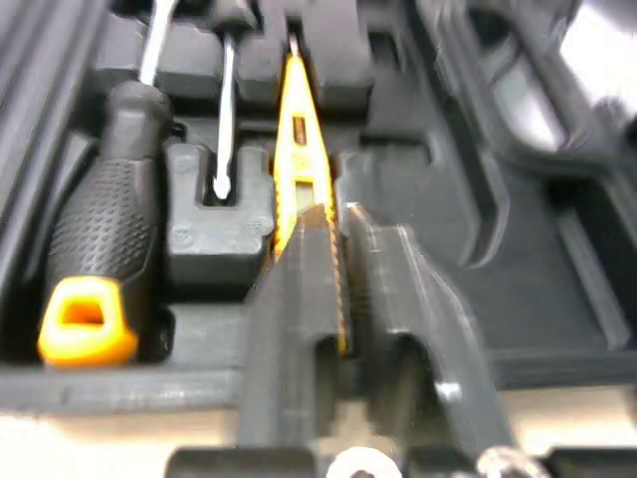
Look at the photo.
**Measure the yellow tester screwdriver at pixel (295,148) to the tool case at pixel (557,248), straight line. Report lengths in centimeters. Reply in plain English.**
The yellow tester screwdriver at pixel (295,148) and the tool case at pixel (557,248) sit about 9.3 centimeters from each other.

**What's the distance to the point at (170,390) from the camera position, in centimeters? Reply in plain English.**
The point at (170,390) sits 8.2 centimeters from the camera.

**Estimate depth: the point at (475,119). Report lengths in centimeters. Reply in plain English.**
The camera sees the point at (475,119) at a depth of 15.1 centimeters.

